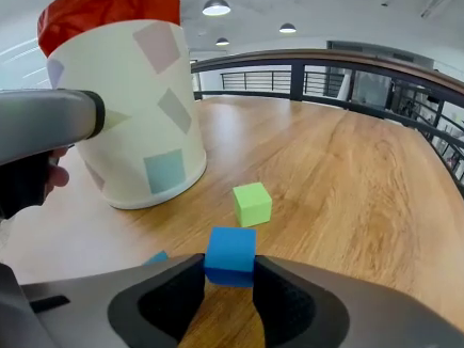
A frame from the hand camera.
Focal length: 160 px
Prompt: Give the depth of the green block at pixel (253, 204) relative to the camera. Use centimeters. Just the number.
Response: 14.0

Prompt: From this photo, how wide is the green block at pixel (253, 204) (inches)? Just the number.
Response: 1.3

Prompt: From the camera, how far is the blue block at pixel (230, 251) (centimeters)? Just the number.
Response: 9.6

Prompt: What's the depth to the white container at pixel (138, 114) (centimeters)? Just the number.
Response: 13.9

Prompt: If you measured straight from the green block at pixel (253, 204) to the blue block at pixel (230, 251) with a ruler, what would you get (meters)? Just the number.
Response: 0.054

